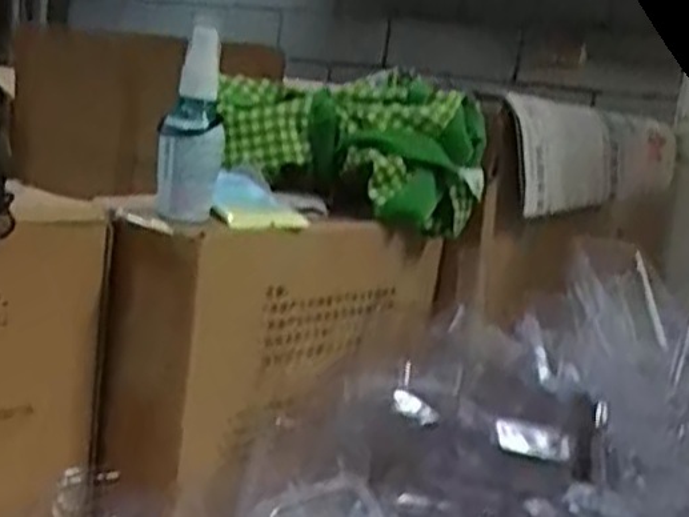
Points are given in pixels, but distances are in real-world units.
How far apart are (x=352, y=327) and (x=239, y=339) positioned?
12.5cm

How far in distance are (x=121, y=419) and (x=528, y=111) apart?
390 mm

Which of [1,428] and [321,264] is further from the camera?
[321,264]

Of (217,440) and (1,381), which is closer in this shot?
(1,381)

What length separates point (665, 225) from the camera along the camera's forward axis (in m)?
0.980

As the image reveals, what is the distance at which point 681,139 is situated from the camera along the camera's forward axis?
0.989m

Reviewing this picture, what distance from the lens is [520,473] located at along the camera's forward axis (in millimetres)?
702

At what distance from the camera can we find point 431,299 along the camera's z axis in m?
0.761

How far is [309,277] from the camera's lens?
630 mm

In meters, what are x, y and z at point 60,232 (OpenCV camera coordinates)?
(-0.160, -0.015, 0.527)

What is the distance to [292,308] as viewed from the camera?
62.0 cm

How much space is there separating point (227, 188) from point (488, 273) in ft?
0.809

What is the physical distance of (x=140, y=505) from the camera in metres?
0.563

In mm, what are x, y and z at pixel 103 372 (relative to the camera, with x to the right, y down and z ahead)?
(-147, 70, 572)

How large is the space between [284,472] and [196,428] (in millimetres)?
82

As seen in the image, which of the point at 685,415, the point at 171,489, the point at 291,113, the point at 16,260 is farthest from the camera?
the point at 291,113

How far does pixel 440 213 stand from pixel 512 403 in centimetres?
14.7

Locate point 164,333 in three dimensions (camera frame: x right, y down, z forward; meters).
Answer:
(-0.108, 0.045, 0.564)

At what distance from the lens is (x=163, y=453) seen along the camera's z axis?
55.6cm

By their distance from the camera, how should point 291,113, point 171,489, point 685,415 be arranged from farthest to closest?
point 291,113, point 685,415, point 171,489

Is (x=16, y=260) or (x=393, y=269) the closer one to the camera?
(x=16, y=260)

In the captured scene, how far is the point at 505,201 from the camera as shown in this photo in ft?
2.494

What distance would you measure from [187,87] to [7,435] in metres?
0.228
